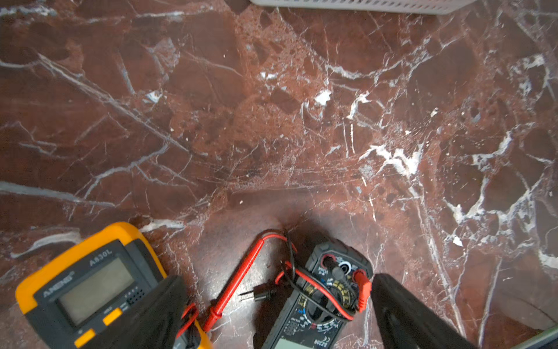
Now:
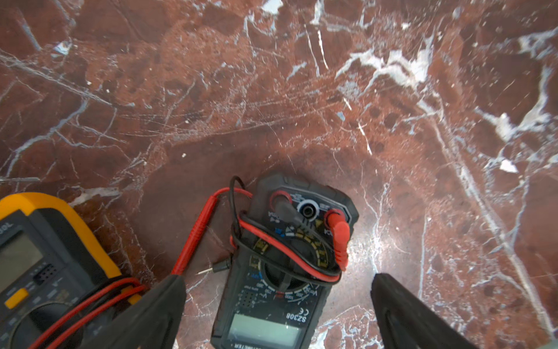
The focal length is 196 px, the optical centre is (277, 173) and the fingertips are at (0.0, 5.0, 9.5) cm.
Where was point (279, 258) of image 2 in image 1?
[319, 300]
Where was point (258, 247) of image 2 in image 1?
[306, 291]
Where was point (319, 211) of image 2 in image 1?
[350, 269]
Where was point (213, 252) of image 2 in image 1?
[253, 283]
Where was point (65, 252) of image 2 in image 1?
[153, 280]
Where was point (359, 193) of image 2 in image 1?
[364, 248]
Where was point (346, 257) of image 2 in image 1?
[365, 305]
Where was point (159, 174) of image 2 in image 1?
[219, 215]
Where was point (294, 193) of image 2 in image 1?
[338, 256]
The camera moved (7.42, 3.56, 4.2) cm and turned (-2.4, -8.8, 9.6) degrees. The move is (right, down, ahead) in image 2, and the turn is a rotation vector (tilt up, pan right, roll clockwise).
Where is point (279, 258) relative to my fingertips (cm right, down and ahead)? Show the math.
In image 1: (319, 300)
Lens distortion: small
Corrected for the turn = (319, 300) rotated by (2.4, 8.8, -9.6) degrees = (371, 284)
Parallax in x = 371 - 279 = 92 px
Pixels from centre = 371 - 277 = 94 px
Depth = (focal length * move right - pixels from centre * move ahead) / parallax = (196 * 7.42 - 94 * 4.2) / 92 = (1454.32 - 394.8) / 92 = 1059.52 / 92 = 11.5 cm
Right of the camera: about 0.1 cm
Down from the camera: about 4.7 cm
Offset = (right, down, depth) - fingertips = (0.1, 4.7, 11.5) - (0.0, 5.0, 9.5) = (0.1, -0.3, 2.0) cm
Between the fingers? no
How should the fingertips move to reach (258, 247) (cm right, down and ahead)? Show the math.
In image 1: (306, 291)
Lens distortion: small
Corrected for the turn = (306, 291) rotated by (2.4, 8.8, -9.6) degrees = (356, 276)
Parallax in x = 356 - 258 = 98 px
Pixels from centre = 356 - 277 = 79 px
Depth = (focal length * move right - pixels from centre * move ahead) / parallax = (196 * 7.42 - 79 * 4.2) / 98 = (1454.32 - 331.8) / 98 = 1122.52 / 98 = 11.5 cm
Right of the camera: about -1.1 cm
Down from the camera: about 4.0 cm
Offset = (right, down, depth) - fingertips = (-1.1, 4.0, 11.5) - (0.0, 5.0, 9.5) = (-1.1, -1.0, 2.0) cm
Between the fingers? no
